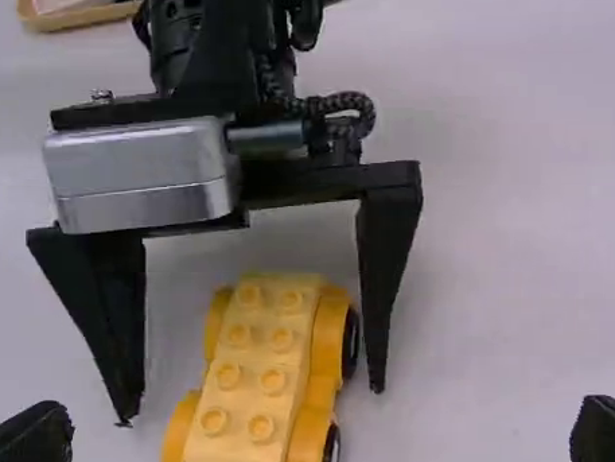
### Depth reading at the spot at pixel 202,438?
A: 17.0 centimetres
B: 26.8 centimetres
A

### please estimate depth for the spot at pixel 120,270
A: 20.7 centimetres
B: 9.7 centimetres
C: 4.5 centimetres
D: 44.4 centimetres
A

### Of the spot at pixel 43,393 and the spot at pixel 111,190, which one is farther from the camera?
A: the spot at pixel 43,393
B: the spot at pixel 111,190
A

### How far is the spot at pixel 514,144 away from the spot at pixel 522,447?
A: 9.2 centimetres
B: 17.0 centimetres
B

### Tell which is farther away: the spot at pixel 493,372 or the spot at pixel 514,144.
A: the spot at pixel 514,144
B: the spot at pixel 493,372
A

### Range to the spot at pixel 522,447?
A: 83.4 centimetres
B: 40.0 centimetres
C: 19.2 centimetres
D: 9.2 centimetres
C

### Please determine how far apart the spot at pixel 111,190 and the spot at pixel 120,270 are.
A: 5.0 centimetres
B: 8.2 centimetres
B

